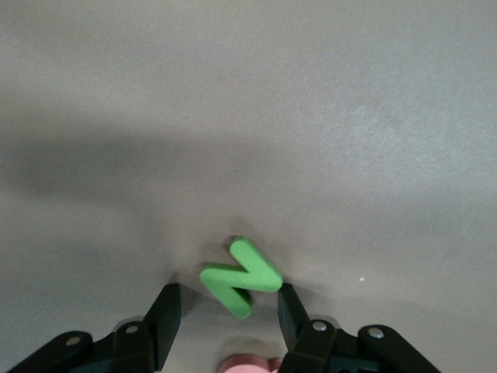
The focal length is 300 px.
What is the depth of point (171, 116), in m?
0.144
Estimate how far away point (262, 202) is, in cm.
14.8
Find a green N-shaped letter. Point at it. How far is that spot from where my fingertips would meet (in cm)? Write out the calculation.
Where the fingertips would meet: at (230, 297), depth: about 16.4 cm
Green N-shaped letter: at (241, 277), depth: about 14.6 cm
Forward = object depth - fingertip depth = 14.6 - 16.4 = -1.8 cm
Right of the fingertips: about 0.7 cm
Down from the fingertips: about -1.6 cm
Distance = sqrt(forward^2 + right^2 + down^2) = sqrt((-1.8)^2 + 0.7^2 + (-1.6)^2) = 2.5 cm
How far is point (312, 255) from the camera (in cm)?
15.1
